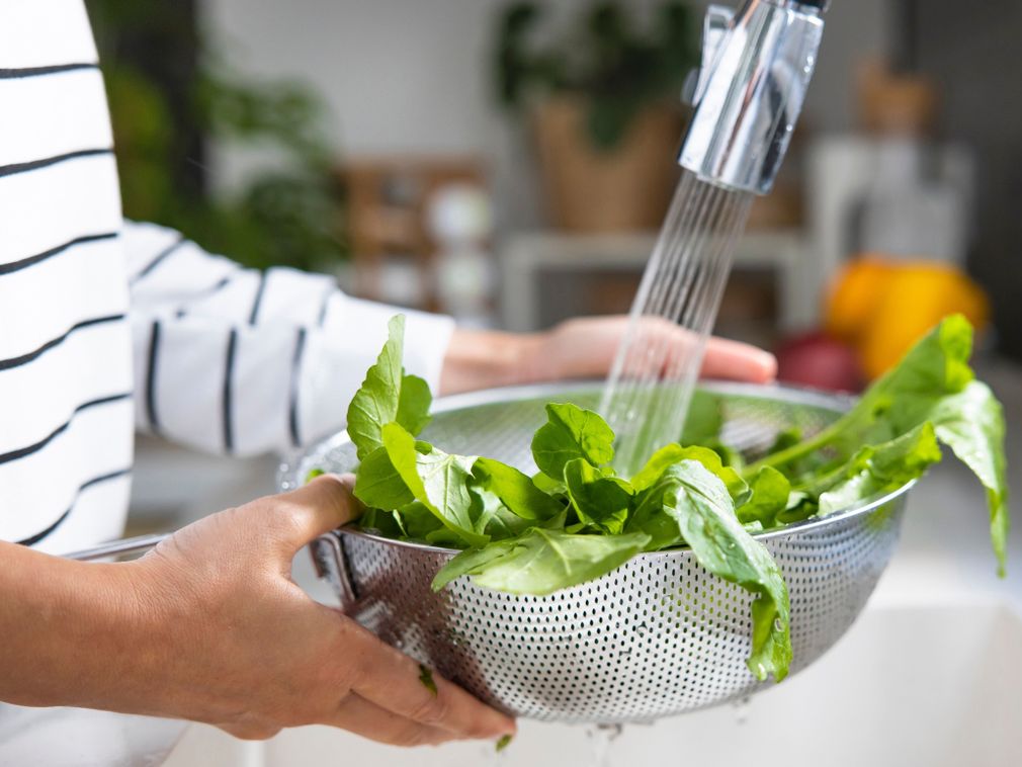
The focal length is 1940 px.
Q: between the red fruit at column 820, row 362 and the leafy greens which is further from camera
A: red fruit
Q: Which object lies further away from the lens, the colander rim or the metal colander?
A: colander rim
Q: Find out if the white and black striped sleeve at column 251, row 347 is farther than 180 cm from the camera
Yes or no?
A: no
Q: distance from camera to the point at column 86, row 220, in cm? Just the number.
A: 81.7
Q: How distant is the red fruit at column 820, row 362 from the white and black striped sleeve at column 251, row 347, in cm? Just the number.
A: 51.8
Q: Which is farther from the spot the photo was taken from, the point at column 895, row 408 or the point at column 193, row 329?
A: point at column 193, row 329
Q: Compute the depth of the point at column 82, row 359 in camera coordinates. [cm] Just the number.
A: 82.0
